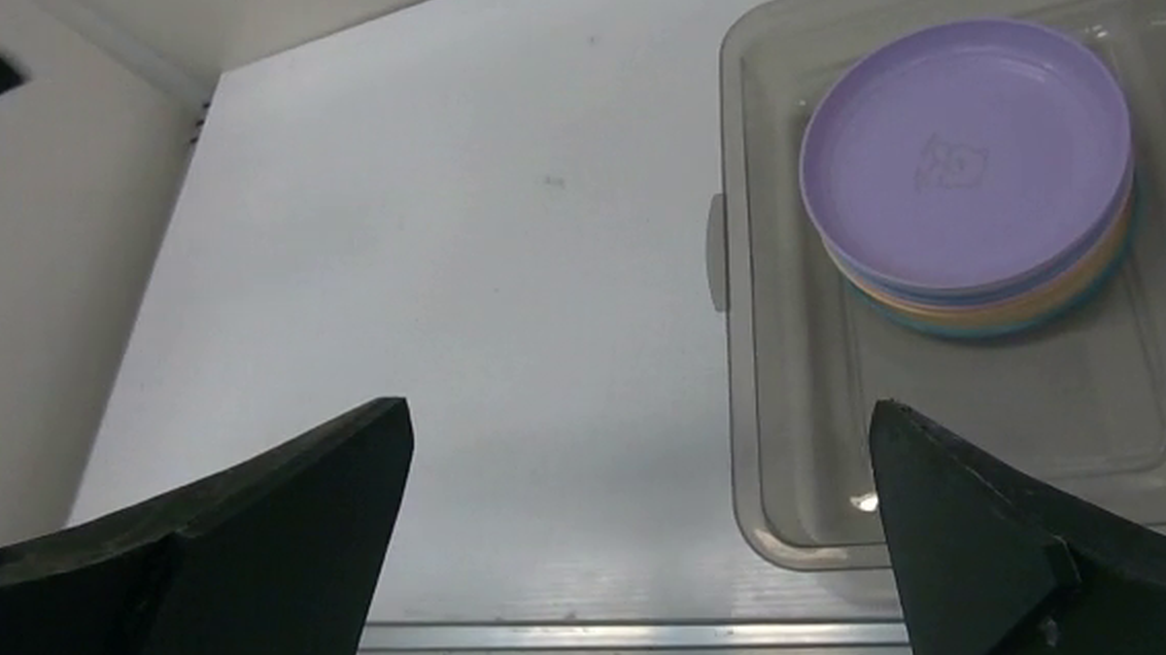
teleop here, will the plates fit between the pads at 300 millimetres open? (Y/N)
Y
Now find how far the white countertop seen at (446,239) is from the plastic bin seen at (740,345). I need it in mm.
~378 millimetres
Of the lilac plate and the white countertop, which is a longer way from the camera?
the white countertop
